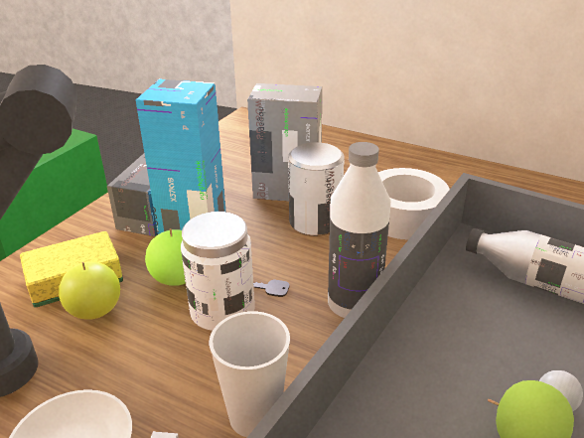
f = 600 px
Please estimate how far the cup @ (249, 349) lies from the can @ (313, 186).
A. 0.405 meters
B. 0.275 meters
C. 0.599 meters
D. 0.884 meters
B
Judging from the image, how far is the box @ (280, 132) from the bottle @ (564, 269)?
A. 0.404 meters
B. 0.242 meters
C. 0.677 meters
A
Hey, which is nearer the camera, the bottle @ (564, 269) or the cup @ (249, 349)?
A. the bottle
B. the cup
B
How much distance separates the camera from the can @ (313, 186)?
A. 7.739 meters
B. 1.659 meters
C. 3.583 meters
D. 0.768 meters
D
